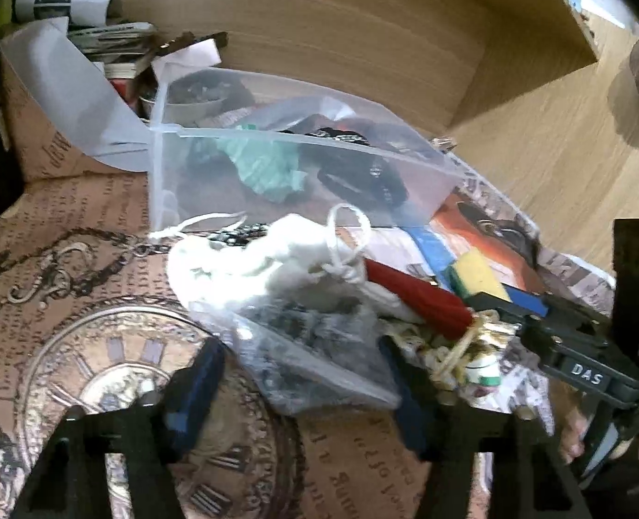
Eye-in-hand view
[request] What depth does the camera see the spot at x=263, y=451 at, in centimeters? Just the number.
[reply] 10
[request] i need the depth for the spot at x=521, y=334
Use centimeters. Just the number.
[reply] 14
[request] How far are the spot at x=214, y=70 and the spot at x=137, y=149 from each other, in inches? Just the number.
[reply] 4
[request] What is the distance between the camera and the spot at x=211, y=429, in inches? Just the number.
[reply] 4
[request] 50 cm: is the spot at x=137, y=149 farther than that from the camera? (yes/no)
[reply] No
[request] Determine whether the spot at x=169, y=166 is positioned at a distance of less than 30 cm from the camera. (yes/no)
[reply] Yes
